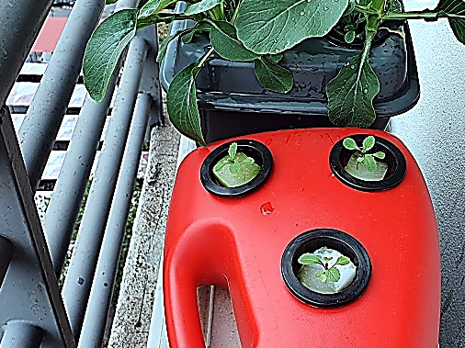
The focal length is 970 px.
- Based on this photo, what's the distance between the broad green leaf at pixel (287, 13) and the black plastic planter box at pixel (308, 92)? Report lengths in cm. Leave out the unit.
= 12.9
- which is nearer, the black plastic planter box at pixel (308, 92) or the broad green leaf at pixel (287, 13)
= broad green leaf
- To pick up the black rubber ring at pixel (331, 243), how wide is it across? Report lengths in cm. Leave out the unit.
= 5.8
